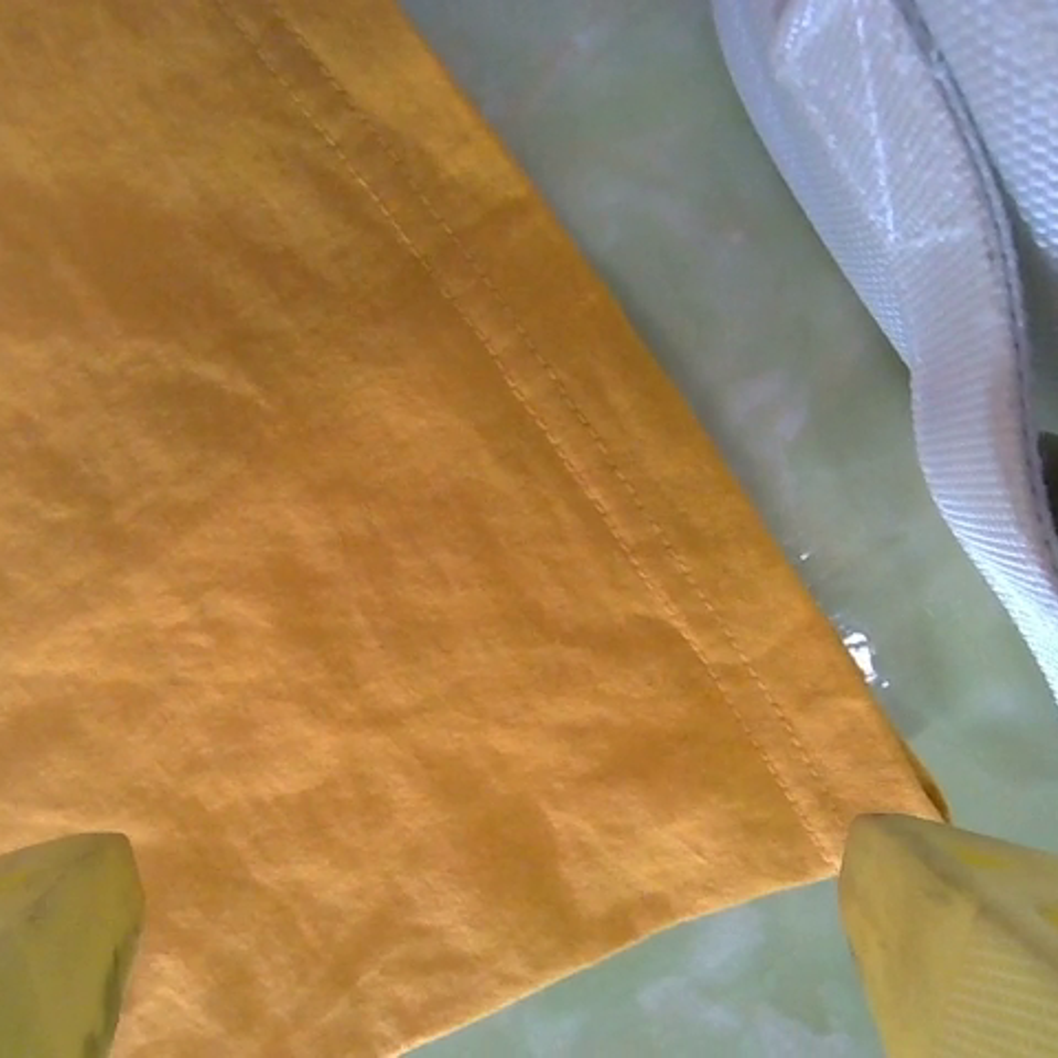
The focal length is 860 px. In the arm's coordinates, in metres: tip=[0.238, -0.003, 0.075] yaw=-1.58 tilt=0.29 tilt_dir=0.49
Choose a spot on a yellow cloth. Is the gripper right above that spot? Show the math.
Yellow cloth: pixel (243, 508)
Going straight down, the gripper lands at: (536, 665)
Offset right in the image ≈ -0.052 m
Offset up in the image ≈ 0.030 m
Image right, in the arm's axes = (cos(yaw), sin(yaw)) = (cos(-1.58), sin(-1.58)) = (-0.009, -1.000)
Image up, in the arm's axes = (-sin(yaw), cos(yaw)) = (1.000, -0.009)
Move = offset right * image right + offset up * image up = -0.052 * (-0.009, -1.000) + 0.030 * (1.000, -0.009) = (0.030, 0.052) m
New position = tip + move = (0.238, -0.003) + (0.030, 0.052) = (0.268, 0.049) m
Distance to move = sqrt(0.030^2 + 0.052^2) = 0.060 m
Lined up (within 0.02 m)? 0.060 >= 0.02, so no
